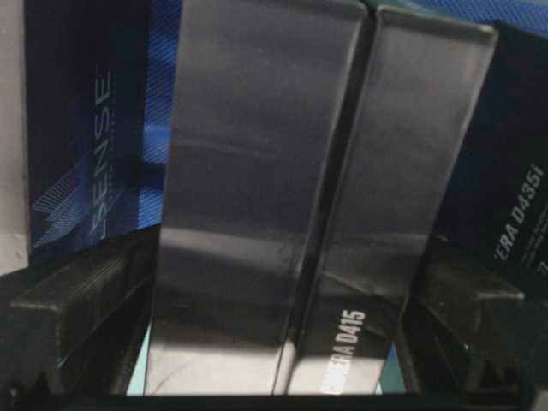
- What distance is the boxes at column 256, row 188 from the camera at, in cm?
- It's about 12.4 centimetres away.
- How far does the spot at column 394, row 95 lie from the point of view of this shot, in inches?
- Somewhere near 4.5 inches.
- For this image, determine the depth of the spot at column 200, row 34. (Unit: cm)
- Roughly 11.1 centimetres.
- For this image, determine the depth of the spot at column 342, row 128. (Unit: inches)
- Close to 4.7 inches.
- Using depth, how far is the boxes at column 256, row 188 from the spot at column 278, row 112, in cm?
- Approximately 1.8 centimetres.
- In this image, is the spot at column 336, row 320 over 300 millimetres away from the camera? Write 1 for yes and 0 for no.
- 0
